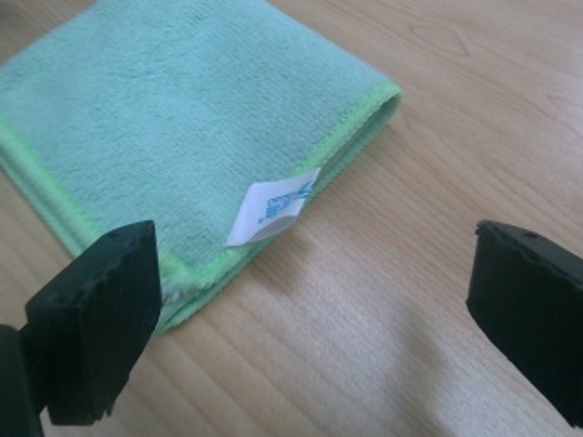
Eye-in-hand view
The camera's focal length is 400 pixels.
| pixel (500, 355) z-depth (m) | 0.12 |
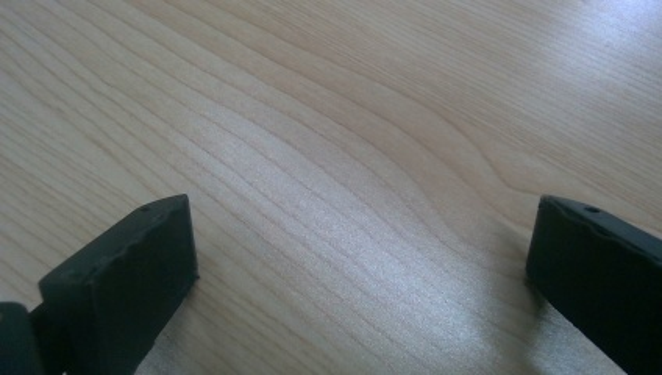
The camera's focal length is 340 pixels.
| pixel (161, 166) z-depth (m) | 0.11 |
